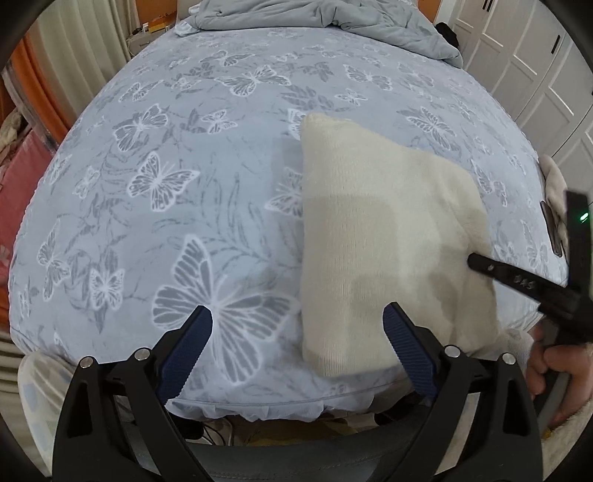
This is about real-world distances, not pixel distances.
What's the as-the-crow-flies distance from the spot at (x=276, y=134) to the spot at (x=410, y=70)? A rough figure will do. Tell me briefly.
I'd say 62 cm.

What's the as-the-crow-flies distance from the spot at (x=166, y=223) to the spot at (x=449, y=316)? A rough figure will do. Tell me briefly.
I'd say 35 cm.

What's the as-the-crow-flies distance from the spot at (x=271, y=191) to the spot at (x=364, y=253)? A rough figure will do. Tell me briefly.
I'd say 15 cm.

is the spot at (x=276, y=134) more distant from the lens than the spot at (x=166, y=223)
Yes.

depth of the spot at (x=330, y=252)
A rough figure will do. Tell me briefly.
Approximately 19 cm.

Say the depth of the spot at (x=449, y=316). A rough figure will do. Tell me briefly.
About 20 cm.

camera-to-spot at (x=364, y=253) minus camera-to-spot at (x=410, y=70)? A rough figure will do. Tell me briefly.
Roughly -35 cm.

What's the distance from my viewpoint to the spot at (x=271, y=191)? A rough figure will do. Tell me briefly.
The spot at (x=271, y=191) sits about 28 cm away.

